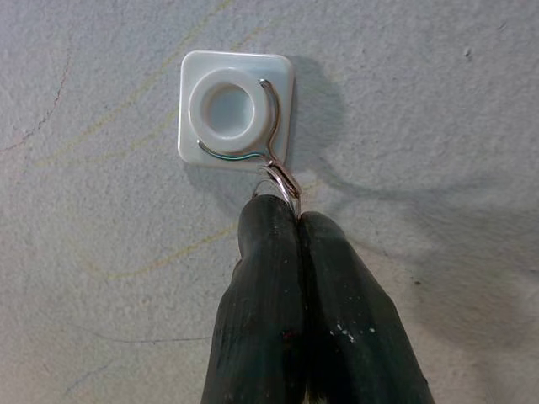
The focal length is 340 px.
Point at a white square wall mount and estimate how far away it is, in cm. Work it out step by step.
Location: (225, 114)
Opposite edges: (231, 168), (238, 53)
Size in pixels = √((238 - 231)² + (168 - 53)²) = 115 px
Real size ≈ 4.2 cm
Distance = focal length × real size / size in pixels = 340 × 4.2 / 115 = 12.4 cm
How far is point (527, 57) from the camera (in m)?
0.112
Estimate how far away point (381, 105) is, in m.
0.123
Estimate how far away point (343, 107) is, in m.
0.125
